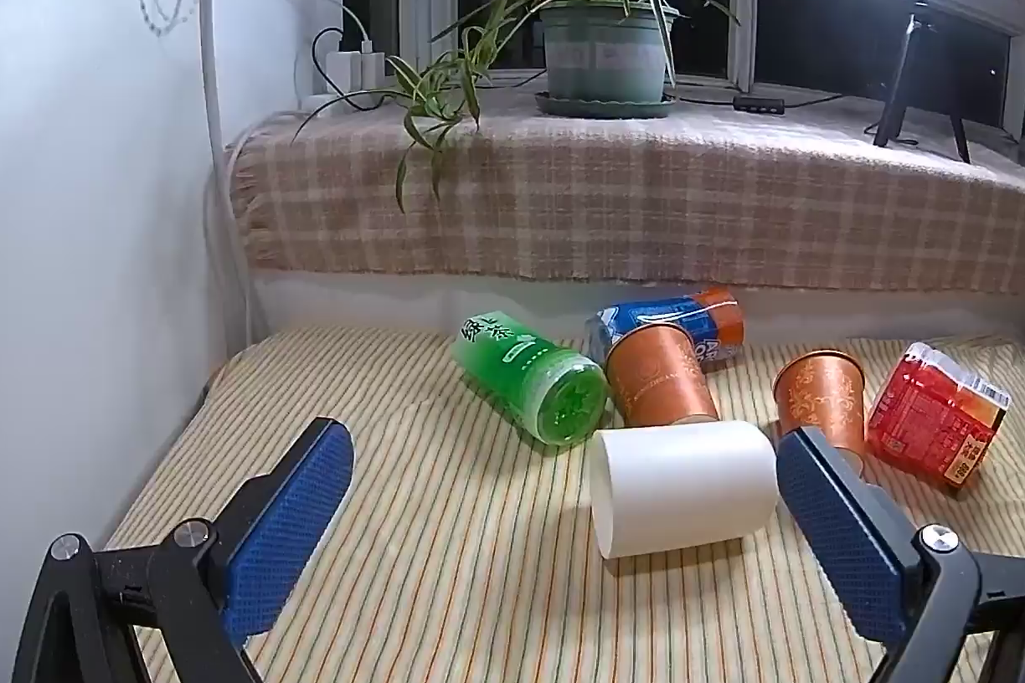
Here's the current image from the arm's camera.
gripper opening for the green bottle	60 mm
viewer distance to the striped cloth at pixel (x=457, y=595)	245 mm
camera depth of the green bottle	332 mm
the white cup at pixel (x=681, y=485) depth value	244 mm
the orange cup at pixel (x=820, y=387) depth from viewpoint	318 mm
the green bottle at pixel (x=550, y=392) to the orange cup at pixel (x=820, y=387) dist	186 mm
